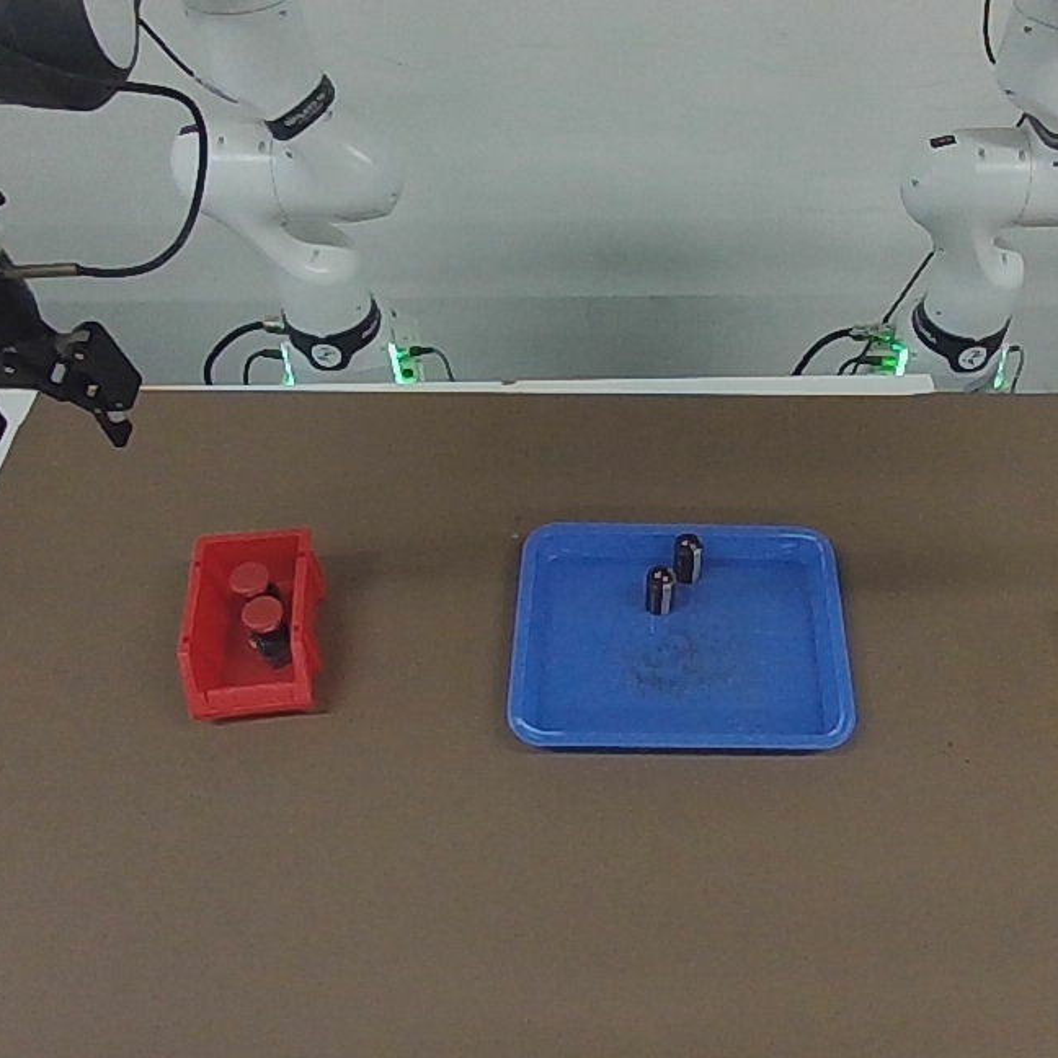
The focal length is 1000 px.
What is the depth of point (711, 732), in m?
0.955
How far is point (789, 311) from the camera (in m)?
1.941
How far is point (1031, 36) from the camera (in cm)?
100.2
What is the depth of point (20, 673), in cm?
99.5
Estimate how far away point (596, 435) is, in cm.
120.2
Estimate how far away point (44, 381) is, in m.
0.661
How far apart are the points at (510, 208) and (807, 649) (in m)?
1.079
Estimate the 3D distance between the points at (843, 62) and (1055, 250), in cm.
57.0
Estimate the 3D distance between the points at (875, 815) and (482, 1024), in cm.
39.3
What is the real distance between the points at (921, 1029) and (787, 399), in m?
0.732
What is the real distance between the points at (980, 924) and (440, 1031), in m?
0.468
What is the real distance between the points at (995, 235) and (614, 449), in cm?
50.8
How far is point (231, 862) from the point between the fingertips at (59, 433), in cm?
39.7
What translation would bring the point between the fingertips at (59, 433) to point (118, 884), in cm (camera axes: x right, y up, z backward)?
-3.5, -37.3, -14.8
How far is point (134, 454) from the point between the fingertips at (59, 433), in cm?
47.0
